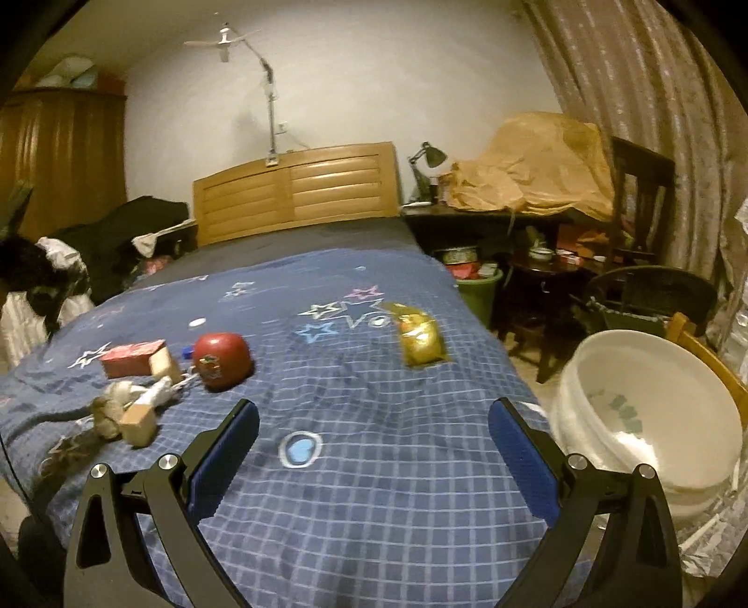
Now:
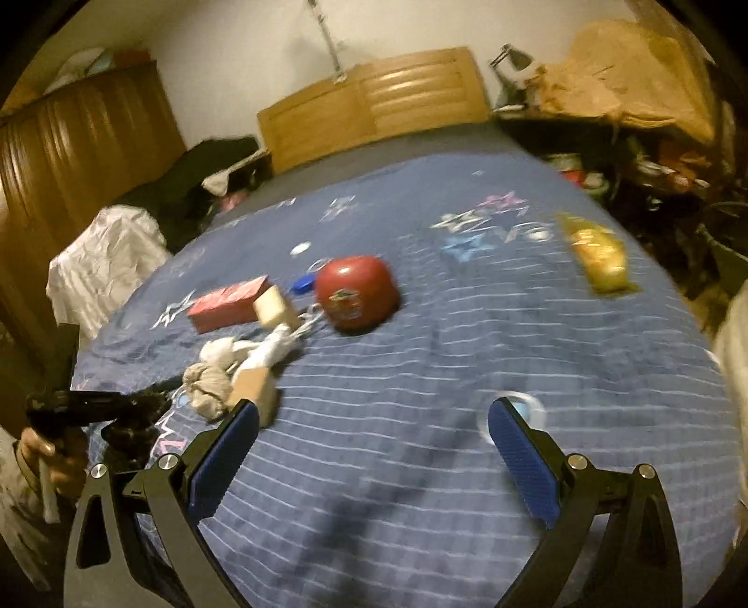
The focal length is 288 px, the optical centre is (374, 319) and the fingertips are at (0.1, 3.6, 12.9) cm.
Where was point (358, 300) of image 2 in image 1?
[218, 364]
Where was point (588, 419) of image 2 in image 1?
[355, 452]
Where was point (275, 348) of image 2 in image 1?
[159, 393]
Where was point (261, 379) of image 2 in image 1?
[145, 412]
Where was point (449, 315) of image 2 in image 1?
[281, 381]
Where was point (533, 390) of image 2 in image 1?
[319, 431]
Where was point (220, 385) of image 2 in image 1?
[117, 414]
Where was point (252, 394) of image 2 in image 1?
[137, 421]
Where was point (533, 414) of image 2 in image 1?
[316, 446]
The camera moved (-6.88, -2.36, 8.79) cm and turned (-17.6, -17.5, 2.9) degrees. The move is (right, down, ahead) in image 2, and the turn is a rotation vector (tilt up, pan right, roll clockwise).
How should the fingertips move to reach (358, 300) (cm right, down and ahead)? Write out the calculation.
In image 1: (218, 364)
Lens distortion: too large to triangulate
Depth by eye ~ 25.7 cm
Right of the camera = (x - centre x) * depth / focal length = (358 - 374) * 25.7 / 288 = -1.4 cm
Down from the camera = (y - centre y) * depth / focal length = (300 - 319) * 25.7 / 288 = -1.7 cm
Offset = (right, down, depth) - fingertips = (-1.4, -1.7, 25.7) - (0.1, 3.6, 12.9) = (-1.5, -5.3, 12.8) cm
Between the fingers? no
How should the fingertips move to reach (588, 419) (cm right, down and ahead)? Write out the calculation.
In image 1: (355, 452)
Lens distortion: too large to triangulate
Depth by eye ~ 12.8 cm
Right of the camera ~ 12.8 cm
Down from the camera ~ 6.0 cm
Offset = (right, down, depth) - fingertips = (12.8, 6.0, 12.8) - (0.1, 3.6, 12.9) = (12.7, 2.4, -0.1) cm
Between the fingers? no
